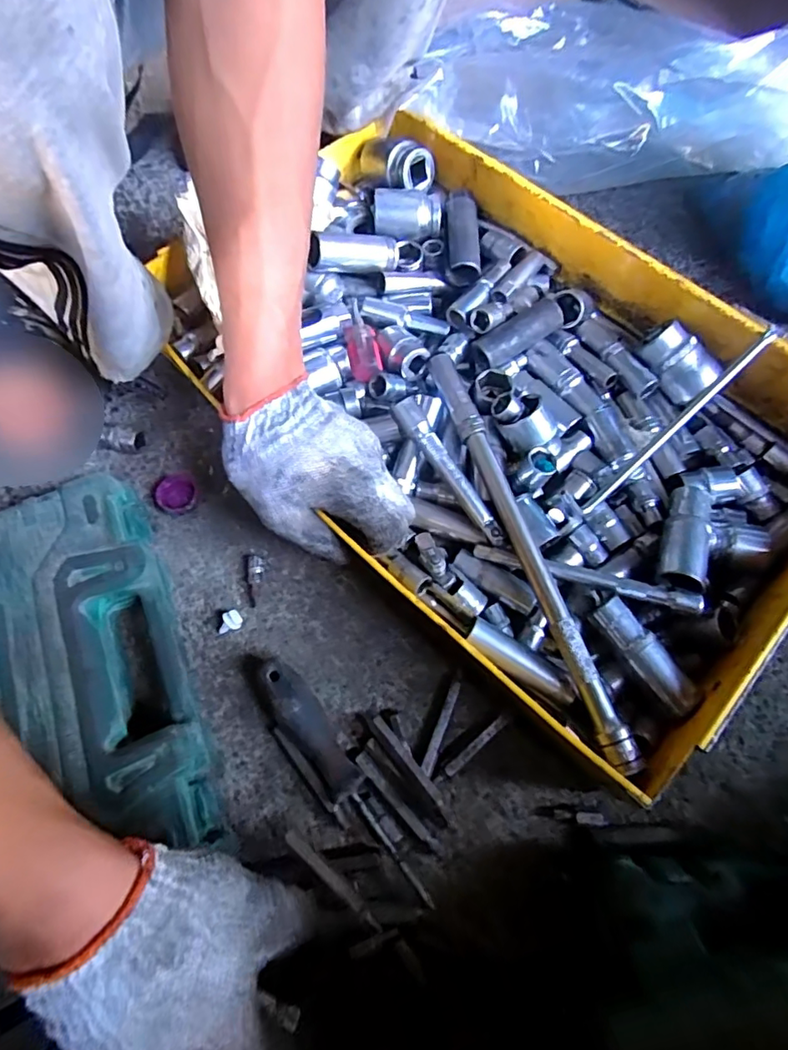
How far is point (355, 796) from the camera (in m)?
0.330
